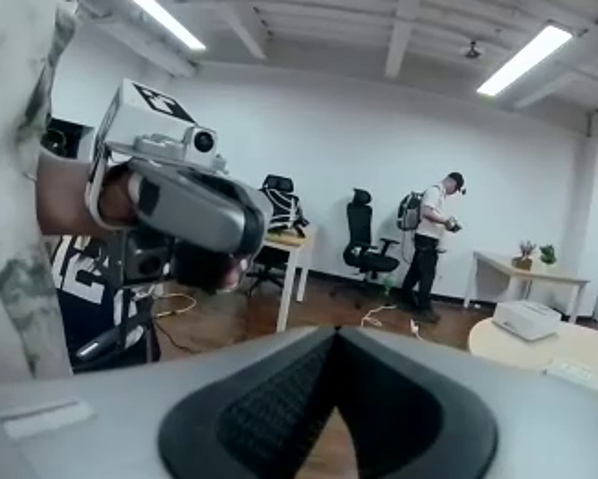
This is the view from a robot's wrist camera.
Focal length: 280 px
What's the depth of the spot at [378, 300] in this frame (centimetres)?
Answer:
310.3 cm
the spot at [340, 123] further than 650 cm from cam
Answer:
nope
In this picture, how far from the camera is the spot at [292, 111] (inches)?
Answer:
128.1 in
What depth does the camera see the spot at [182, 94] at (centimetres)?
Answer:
353.9 cm
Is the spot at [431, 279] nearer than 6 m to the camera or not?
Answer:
yep
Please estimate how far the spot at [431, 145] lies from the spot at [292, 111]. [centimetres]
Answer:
180.2 cm
